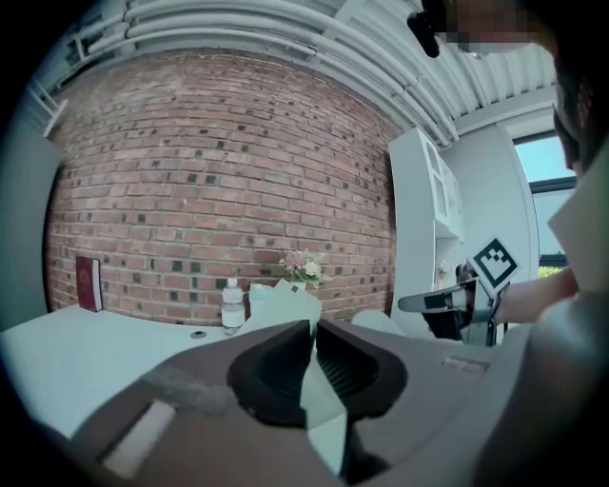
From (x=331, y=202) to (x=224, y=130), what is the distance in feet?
2.044

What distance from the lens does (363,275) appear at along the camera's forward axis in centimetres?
78.3

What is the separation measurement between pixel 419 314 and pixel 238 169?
1135 millimetres

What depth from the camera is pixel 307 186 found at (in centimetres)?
65.5

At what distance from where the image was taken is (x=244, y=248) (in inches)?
21.23

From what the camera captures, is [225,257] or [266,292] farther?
[225,257]

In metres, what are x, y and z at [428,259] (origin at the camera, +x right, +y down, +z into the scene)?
(0.633, 0.070, 0.623)

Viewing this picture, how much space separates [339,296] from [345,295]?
44 mm

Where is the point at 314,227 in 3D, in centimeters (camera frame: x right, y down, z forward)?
(3.1, -8.4, 66.4)

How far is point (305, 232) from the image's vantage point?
25.43 inches

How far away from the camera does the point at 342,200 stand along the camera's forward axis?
73.4 cm

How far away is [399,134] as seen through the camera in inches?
42.03

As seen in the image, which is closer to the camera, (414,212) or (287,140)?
(287,140)

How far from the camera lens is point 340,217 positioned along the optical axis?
72.5 centimetres

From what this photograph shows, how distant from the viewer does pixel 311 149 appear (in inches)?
26.31

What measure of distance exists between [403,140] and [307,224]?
90.7cm

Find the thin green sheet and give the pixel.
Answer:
(318, 394)
